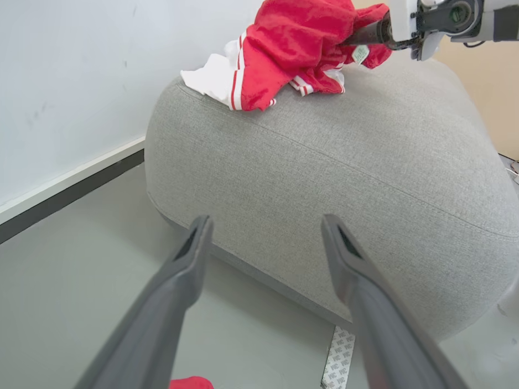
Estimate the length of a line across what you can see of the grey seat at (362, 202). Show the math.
Real span ≈ 50.8 cm
Opposite edges: (173, 224), (513, 186)
Span in the image = √((513 - 173)² + (224 - 186)²) = 342 px
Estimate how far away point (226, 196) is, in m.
0.38
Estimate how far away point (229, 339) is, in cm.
45.4
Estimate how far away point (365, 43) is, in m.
0.35
